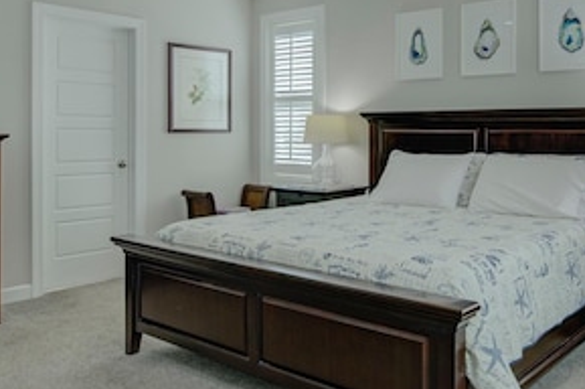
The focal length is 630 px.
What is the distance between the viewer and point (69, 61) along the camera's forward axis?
5.19 m

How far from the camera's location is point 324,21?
5.62 meters

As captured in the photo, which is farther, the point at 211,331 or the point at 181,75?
the point at 181,75

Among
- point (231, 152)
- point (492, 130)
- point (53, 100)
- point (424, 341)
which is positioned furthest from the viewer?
point (231, 152)

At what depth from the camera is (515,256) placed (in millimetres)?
2684

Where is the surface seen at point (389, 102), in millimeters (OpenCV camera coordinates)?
(830, -783, 5213)

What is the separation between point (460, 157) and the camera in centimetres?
421

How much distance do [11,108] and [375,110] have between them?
276 cm

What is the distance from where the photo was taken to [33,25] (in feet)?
16.0

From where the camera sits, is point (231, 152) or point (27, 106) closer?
point (27, 106)

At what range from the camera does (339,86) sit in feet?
18.3

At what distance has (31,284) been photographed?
508 cm

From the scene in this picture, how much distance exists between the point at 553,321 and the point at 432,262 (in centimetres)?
83

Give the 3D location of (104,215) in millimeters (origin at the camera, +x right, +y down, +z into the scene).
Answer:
(-1521, 148, 5576)

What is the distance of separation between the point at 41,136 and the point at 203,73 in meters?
1.54

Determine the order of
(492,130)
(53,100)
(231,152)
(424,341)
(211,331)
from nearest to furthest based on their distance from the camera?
(424,341) < (211,331) < (492,130) < (53,100) < (231,152)

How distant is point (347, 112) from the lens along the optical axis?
18.2 ft

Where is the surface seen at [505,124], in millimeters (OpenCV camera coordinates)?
(1502, -492, 4251)

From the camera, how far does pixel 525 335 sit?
8.55 feet

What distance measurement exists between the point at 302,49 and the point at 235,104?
34.5 inches

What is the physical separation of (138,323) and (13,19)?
8.32 ft

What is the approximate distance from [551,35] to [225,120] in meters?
3.21
